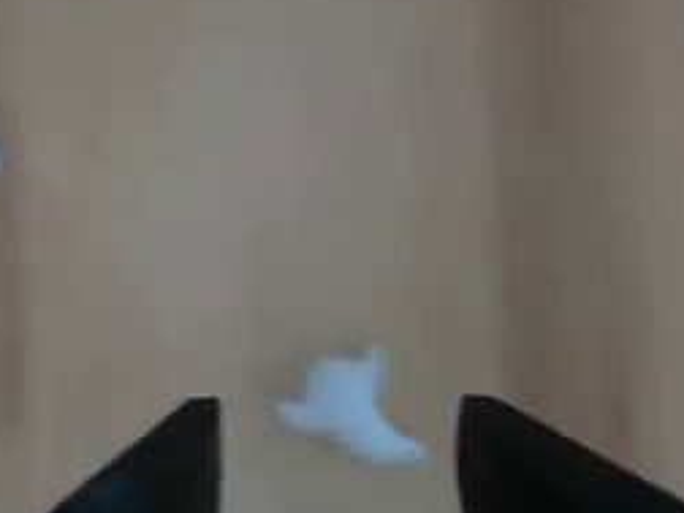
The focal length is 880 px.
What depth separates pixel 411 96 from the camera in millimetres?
204

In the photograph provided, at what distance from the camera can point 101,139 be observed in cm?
19.9

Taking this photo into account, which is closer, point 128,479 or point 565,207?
point 128,479

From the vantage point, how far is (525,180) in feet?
0.675

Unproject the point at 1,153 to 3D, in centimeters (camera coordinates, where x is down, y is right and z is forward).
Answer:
(-2.4, -7.9, 19.7)

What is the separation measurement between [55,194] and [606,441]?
0.137 metres

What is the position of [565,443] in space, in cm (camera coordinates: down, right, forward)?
(1.9, 2.2, 9.2)

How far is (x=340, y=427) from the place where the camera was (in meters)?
0.201

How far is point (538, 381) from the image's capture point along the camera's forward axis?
0.205 metres

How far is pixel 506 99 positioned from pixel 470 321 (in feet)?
0.167

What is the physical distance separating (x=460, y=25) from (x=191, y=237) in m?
0.078

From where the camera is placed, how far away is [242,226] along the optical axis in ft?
0.658

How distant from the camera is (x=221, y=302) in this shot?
0.655ft

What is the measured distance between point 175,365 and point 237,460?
26 mm

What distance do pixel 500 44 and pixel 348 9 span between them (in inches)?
1.39

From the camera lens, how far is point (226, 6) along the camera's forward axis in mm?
202

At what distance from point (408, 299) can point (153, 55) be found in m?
0.081

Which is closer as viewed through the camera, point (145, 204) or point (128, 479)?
point (128, 479)

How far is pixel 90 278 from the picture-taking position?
0.198 meters

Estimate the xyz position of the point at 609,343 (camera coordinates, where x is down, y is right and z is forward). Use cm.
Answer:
(2.0, 5.9, 20.6)

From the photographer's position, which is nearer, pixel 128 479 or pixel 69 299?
pixel 128 479
